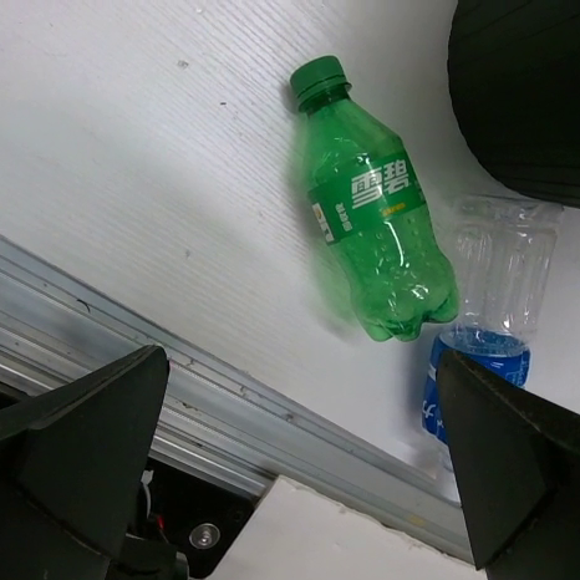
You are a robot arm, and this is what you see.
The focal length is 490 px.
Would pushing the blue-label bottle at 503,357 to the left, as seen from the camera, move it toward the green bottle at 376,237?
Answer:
yes
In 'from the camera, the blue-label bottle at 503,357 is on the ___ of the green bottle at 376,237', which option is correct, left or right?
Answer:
right
